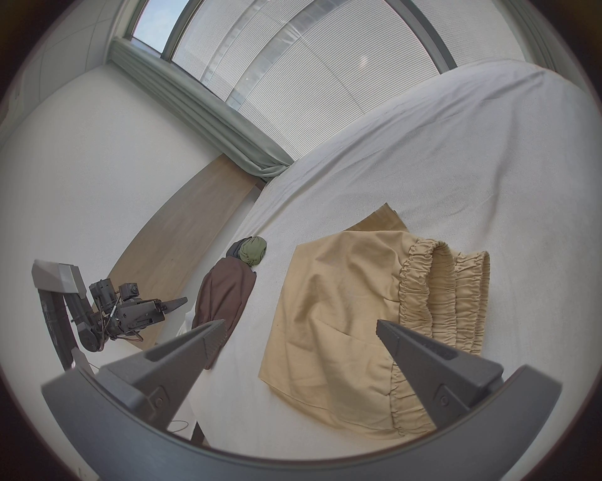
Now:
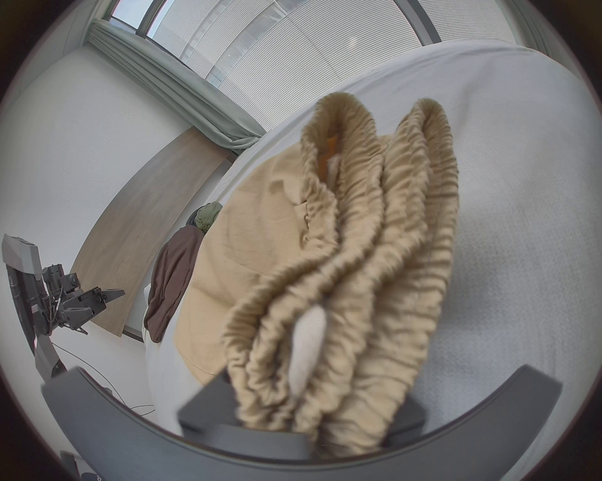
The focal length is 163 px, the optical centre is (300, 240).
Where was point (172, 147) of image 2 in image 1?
[204, 173]
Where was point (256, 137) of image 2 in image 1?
[284, 165]
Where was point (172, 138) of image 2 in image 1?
[204, 165]
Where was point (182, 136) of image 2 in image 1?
[213, 163]
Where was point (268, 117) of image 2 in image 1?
[292, 144]
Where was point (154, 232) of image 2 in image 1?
[189, 256]
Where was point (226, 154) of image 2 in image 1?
[255, 181]
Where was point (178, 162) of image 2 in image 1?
[211, 188]
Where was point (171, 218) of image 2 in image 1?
[205, 242]
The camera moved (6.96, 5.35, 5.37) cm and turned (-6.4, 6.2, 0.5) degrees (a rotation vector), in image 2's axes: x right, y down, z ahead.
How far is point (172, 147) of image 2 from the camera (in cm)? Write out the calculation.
In image 1: (204, 173)
Lens distortion: too large to triangulate
Estimated depth: about 84.6 cm
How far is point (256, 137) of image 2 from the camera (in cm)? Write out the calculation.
In image 1: (284, 165)
Lens distortion: too large to triangulate
Estimated depth: about 110.8 cm
